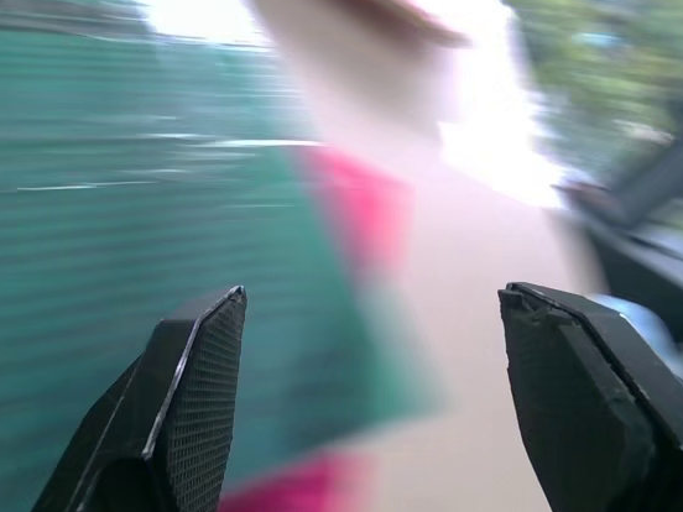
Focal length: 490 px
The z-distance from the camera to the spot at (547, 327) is 8cm.
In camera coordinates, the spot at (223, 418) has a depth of 8cm.
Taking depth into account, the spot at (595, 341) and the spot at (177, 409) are 6cm apart.
